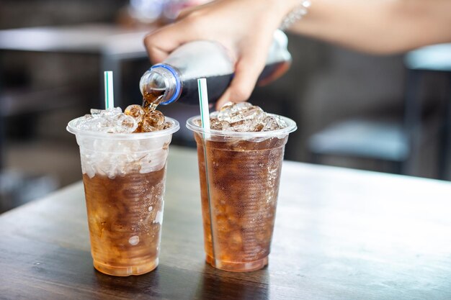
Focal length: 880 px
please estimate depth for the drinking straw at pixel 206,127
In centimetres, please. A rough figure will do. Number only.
81
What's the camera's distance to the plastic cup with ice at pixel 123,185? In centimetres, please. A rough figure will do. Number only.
79
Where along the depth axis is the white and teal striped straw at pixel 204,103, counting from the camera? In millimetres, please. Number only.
804
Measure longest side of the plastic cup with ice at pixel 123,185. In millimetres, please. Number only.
153
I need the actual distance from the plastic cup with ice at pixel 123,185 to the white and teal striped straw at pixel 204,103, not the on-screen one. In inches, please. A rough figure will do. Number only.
4
